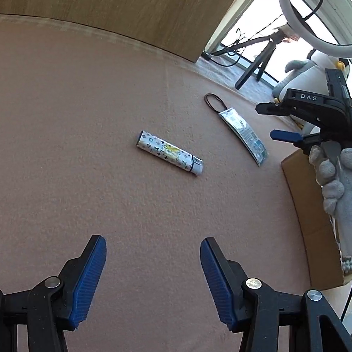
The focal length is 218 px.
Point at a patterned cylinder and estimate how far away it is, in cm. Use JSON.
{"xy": [170, 152], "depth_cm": 24.1}
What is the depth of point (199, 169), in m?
0.250
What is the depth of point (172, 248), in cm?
20.0
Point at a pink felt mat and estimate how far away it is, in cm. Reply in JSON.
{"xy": [18, 125], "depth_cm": 18.8}
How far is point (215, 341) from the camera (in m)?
0.168
